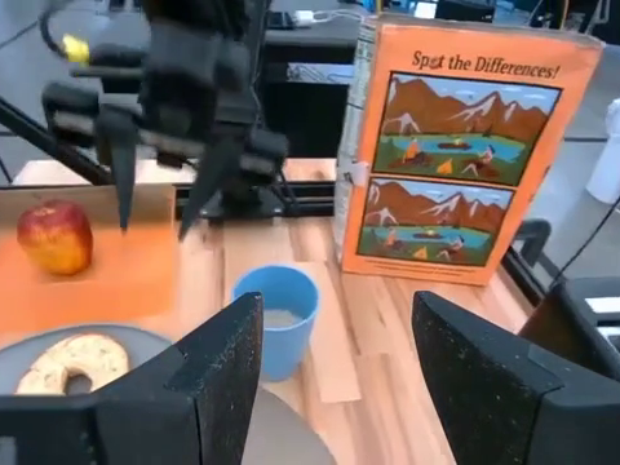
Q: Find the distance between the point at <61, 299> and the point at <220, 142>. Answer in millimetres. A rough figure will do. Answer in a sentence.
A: A straight line from the point at <61, 299> to the point at <220, 142> would be 249 mm long.
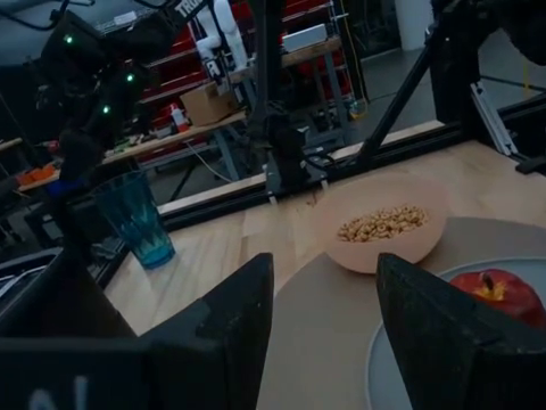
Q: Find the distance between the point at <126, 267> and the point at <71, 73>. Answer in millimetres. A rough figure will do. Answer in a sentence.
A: A straight line from the point at <126, 267> to the point at <71, 73> would be 347 mm long.
